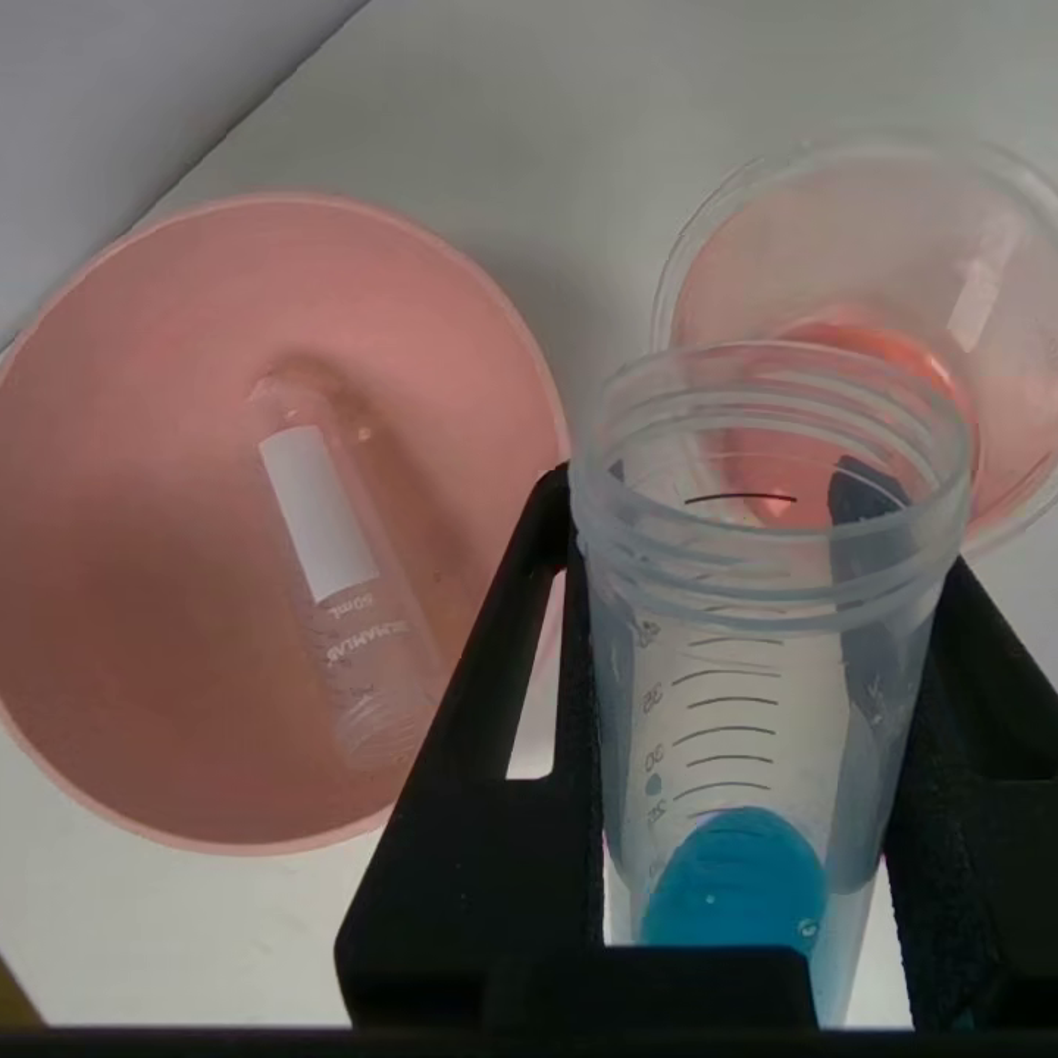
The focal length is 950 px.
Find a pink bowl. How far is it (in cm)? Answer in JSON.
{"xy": [130, 575], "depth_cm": 25.4}
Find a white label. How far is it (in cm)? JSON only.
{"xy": [313, 501], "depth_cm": 23.7}
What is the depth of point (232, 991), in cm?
28.5
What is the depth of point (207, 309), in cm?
24.5
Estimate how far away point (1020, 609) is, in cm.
26.2
